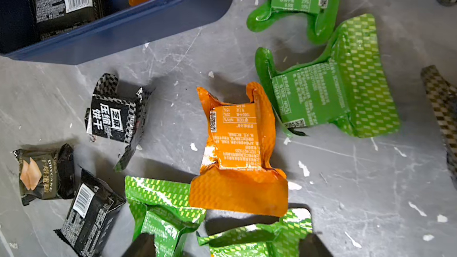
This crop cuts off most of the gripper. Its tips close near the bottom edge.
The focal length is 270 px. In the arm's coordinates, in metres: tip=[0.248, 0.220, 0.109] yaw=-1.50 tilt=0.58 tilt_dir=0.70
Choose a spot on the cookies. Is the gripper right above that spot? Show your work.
Cookies: at (237, 152)
Spot straight below the gripper: (271, 173)
Offset right in the picture ~ -0.022 m
Offset up in the picture ~ 0.013 m
Picture right, in the arm's axes = (cos(yaw), sin(yaw)) = (cos(-1.50), sin(-1.50)) = (0.071, -0.997)
Picture up, in the arm's axes = (-sin(yaw), cos(yaw)) = (0.997, 0.071)
Move = offset right * picture right + offset up * picture up = -0.022 * (0.071, -0.997) + 0.013 * (0.997, 0.071) = (0.011, 0.023) m
New position = tip + move = (0.248, 0.220) + (0.011, 0.023) = (0.259, 0.243) m
Length of the move = sqrt(0.011**2 + 0.023**2) = 0.025 m
Lined up (within 0.02 m)? 0.025 >= 0.02, so no
